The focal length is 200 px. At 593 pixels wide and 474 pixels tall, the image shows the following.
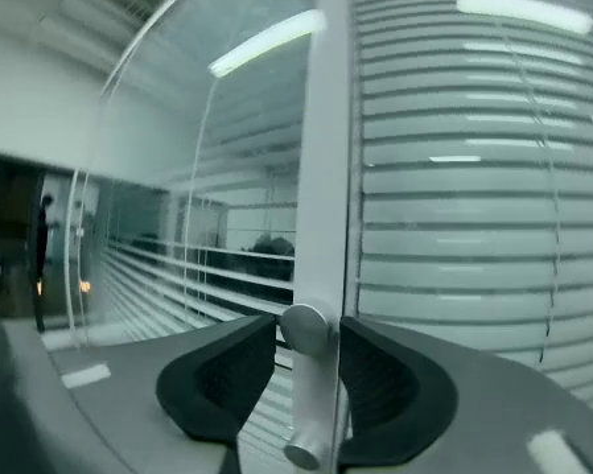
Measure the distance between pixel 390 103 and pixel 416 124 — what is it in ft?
0.10

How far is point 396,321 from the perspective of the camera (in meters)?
0.13

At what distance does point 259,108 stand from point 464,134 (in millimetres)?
197

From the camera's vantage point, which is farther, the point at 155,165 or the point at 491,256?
the point at 155,165

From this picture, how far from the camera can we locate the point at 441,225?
0.380 ft

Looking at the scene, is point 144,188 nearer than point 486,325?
No

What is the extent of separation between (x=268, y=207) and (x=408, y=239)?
0.394 feet

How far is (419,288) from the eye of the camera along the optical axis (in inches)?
4.79

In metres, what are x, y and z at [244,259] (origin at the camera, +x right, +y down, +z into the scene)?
(-0.050, 0.022, 0.193)

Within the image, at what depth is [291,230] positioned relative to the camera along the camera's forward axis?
0.17 metres

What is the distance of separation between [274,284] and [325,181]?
101 mm

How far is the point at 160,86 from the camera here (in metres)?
0.36

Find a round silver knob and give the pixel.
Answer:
(303,325)

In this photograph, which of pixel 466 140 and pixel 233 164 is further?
pixel 233 164

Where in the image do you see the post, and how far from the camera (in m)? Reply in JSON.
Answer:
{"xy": [325, 132], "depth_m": 0.126}

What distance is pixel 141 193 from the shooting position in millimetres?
326

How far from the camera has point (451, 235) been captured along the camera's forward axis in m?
0.11

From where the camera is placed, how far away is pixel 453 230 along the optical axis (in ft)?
0.37

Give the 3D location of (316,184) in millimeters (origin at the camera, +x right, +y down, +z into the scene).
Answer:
(13, -35, 129)
